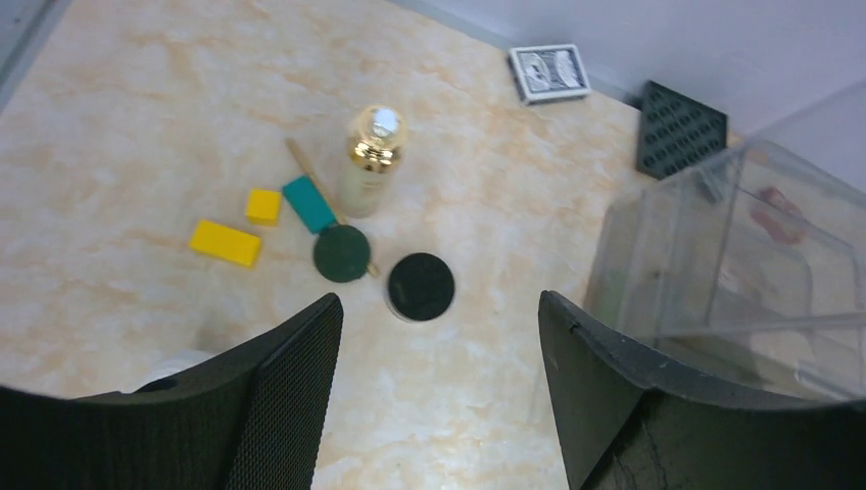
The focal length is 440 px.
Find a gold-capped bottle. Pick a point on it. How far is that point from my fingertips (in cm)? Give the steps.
Where the fingertips would meet: pixel (440, 302), depth: about 14.9 cm
Gold-capped bottle: pixel (377, 128), depth: about 28.5 cm
Forward = object depth - fingertip depth = 28.5 - 14.9 = 13.6 cm
Right of the fingertips: about -4.1 cm
Down from the fingertips: about -9.5 cm
Distance = sqrt(forward^2 + right^2 + down^2) = sqrt(13.6^2 + (-4.1)^2 + (-9.5)^2) = 17.1 cm
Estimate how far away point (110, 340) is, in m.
0.34
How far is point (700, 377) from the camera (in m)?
0.08
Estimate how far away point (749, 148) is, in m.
0.34
